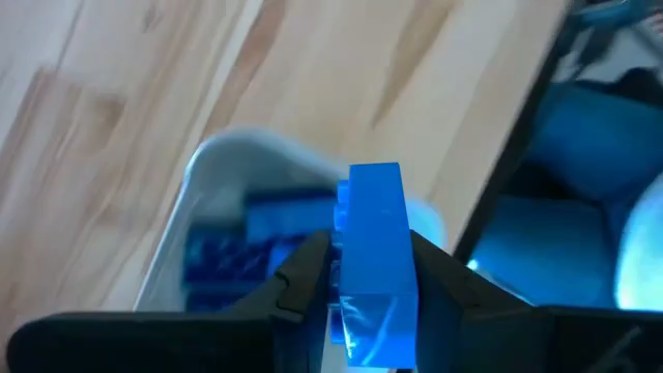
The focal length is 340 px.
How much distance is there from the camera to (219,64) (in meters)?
0.216

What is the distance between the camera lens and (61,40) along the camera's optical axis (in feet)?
0.615

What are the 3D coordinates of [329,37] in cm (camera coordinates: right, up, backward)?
(-0.3, 10.7, -23.5)

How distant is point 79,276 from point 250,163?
0.132 m

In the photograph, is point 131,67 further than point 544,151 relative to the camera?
No

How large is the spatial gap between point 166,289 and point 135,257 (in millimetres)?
30

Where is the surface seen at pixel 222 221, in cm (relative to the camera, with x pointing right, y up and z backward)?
(-7.6, -2.2, -22.9)

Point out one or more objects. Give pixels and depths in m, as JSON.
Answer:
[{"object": "blue block", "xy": [375, 228], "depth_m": 0.100}]

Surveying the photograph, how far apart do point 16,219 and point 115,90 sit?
9.7cm

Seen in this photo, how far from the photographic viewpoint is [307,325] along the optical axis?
2.47 inches

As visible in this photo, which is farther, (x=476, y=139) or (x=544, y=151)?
(x=544, y=151)

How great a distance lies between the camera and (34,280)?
20.8cm

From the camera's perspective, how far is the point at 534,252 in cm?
57.6

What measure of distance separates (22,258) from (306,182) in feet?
0.595

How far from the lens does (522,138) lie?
311 mm

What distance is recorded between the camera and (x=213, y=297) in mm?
219

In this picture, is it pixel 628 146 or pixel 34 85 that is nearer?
pixel 34 85

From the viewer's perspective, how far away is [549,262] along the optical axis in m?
0.561
